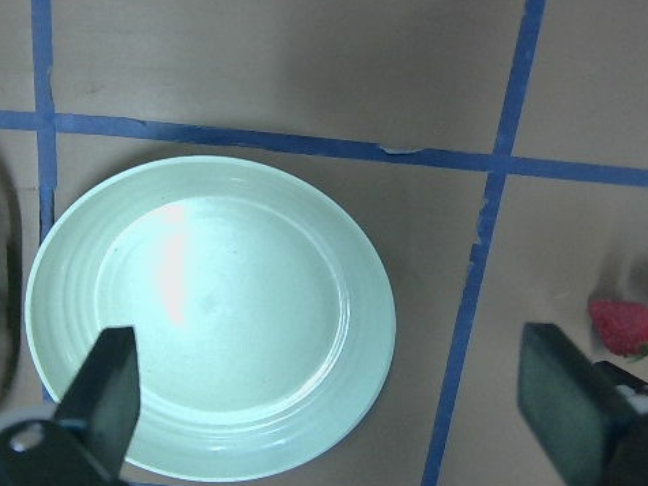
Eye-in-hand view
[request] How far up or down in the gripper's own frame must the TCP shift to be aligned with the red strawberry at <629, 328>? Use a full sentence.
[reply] The up/down move of the end effector in its own frame that lines it up with the red strawberry at <629, 328> is 7.2 cm down.
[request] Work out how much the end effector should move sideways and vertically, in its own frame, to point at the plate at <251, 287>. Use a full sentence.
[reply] In the gripper frame, pointing the fingers straight at the plate at <251, 287> calls for a shift of 3.2 cm left and 5.6 cm down.
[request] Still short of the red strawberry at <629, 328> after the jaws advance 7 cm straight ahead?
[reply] yep
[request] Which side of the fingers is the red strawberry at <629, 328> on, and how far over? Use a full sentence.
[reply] In the left-right direction, the red strawberry at <629, 328> is displaced from the claw by 17.0 cm right.
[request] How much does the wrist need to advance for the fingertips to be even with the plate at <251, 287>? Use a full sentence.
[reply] The gripper's remaining advance to be level with the plate at <251, 287> is 18.5 cm.
